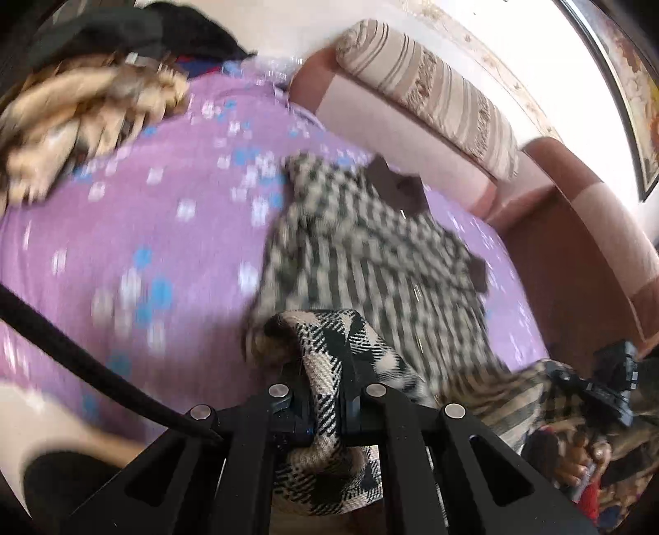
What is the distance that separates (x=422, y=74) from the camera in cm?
53.5

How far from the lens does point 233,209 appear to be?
0.292 meters

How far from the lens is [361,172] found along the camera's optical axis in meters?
0.476

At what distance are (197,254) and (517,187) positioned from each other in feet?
3.532

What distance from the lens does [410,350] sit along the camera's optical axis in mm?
281

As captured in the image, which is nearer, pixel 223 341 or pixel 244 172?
pixel 223 341

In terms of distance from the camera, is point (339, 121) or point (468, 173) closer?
point (339, 121)

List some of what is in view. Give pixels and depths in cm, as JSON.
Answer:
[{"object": "striped bolster", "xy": [428, 95], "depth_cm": 55.5}, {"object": "checked shirt", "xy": [363, 264], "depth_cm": 32.5}, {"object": "purple flowered bedsheet", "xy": [136, 231], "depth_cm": 20.6}]

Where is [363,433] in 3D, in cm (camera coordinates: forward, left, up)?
(6.6, -1.1, -4.9)

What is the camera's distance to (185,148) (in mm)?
310

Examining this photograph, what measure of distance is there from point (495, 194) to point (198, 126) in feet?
3.304

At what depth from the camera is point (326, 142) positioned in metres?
0.549

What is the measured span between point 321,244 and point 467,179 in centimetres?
70.0

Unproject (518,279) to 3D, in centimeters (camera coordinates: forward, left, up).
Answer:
(71.5, -67.6, -1.6)

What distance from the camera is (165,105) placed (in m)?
0.297

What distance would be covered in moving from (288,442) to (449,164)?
851 mm

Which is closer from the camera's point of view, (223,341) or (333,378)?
(333,378)

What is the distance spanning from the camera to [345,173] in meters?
0.415
